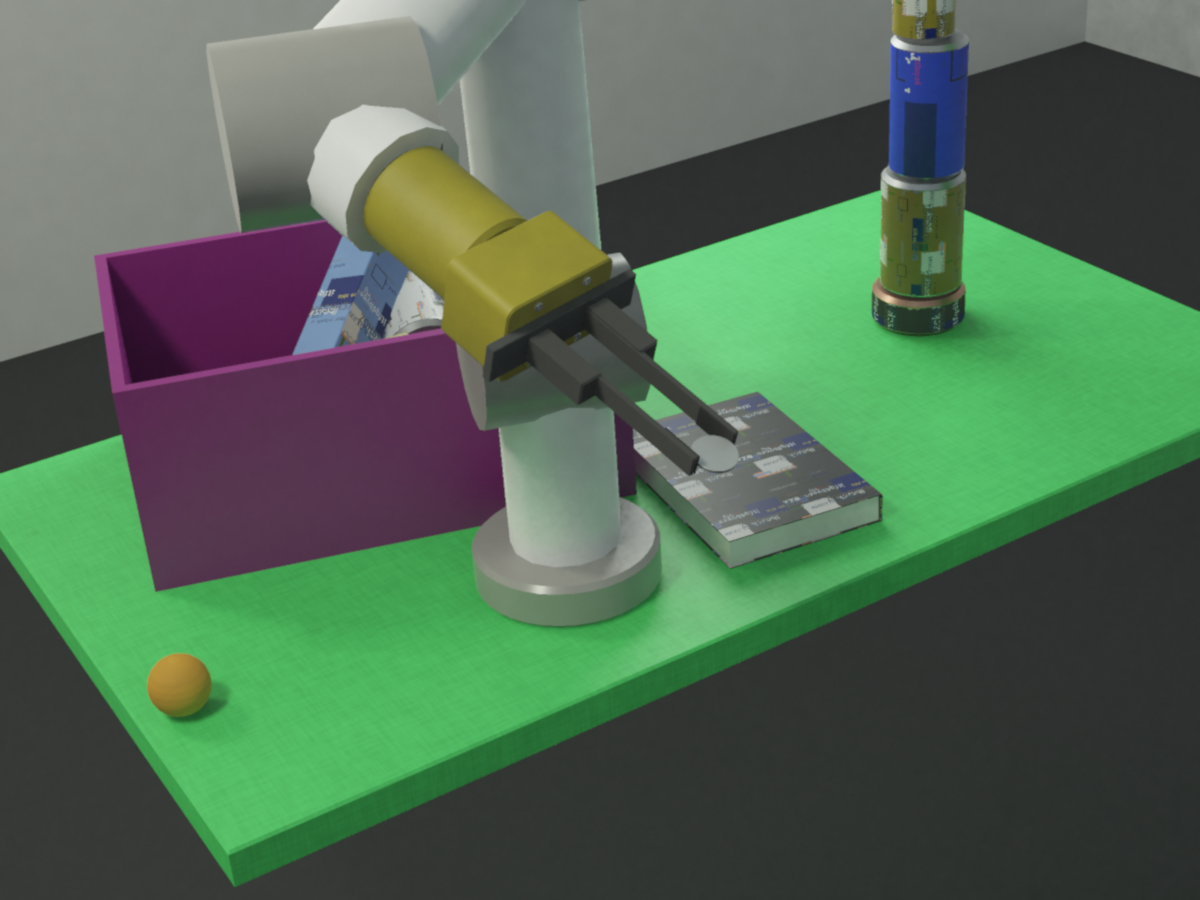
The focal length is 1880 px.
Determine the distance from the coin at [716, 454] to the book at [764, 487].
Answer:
The Euclidean distance from the coin at [716, 454] to the book at [764, 487] measures 0.52 m.
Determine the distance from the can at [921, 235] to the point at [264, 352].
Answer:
The Euclidean distance from the can at [921, 235] to the point at [264, 352] measures 0.58 m.
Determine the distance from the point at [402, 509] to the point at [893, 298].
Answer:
The Euclidean distance from the point at [402, 509] to the point at [893, 298] measures 0.52 m.
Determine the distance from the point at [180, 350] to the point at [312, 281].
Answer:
The Euclidean distance from the point at [180, 350] to the point at [312, 281] measures 0.13 m.
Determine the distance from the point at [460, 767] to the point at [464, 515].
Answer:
The Euclidean distance from the point at [460, 767] to the point at [464, 515] measures 0.28 m.
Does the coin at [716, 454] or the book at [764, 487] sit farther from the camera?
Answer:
Checking the coin at [716, 454] against the book at [764, 487], the farther from the camera turns out to be the book.
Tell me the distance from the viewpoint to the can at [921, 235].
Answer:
The camera sees the can at [921, 235] at a depth of 1.66 m.
